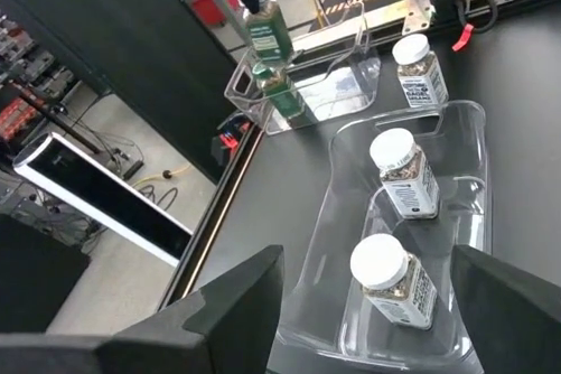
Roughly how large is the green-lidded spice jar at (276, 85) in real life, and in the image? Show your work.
True size ≈ 10.6 cm
Edge pixels: (261, 63), (297, 116)
Size in pixels = sqrt((297 - 261)^2 + (116 - 63)^2) = 64 px
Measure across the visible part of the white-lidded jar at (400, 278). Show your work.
True size ≈ 5.4 cm
Edge pixels: (374, 304), (419, 260)
Size in pixels = sqrt((419 - 374)^2 + (304 - 260)^2) = 63 px
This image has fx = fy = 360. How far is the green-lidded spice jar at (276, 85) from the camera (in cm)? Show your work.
Depth = focal length * true size / size in pixels = 360 * 10.6 / 64 = 59.6 cm
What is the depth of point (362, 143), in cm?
43.2
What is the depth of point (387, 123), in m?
0.405
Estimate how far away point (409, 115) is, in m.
0.389
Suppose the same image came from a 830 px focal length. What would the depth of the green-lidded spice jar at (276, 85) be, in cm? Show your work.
Depth = focal length * true size / size in pixels = 830 * 10.6 / 64 = 137.5 cm
